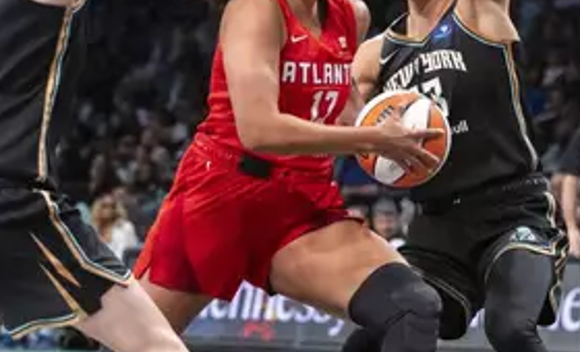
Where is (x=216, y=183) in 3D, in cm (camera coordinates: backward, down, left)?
(-645, 2, 23)

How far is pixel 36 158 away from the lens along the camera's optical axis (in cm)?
556

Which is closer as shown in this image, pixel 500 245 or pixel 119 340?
pixel 119 340

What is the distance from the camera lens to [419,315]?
6.08 meters

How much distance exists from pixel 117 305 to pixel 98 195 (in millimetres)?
16816

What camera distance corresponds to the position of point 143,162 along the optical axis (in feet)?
77.0

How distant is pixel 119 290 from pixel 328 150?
2.92ft

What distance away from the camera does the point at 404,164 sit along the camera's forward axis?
6.35m

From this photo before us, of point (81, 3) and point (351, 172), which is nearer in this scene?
point (81, 3)

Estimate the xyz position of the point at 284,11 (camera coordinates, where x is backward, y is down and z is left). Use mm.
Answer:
(-6375, -507, 16)

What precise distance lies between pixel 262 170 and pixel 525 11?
20.2 metres

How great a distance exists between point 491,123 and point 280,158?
0.82 m

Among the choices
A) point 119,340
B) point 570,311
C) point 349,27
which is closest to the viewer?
point 119,340

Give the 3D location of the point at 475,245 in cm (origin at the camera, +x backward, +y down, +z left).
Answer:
(-675, 23, -60)

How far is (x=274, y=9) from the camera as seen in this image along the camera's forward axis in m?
6.32

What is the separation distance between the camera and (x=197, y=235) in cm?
642

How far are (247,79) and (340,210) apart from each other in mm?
588

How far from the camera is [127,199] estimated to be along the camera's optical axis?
69.7 feet

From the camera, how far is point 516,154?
6.80 meters

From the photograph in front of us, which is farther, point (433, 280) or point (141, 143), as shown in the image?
point (141, 143)

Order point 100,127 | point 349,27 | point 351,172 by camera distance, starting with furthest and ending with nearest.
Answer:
point 100,127 → point 351,172 → point 349,27

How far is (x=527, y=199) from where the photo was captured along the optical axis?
6.77m

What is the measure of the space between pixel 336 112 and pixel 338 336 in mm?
11026
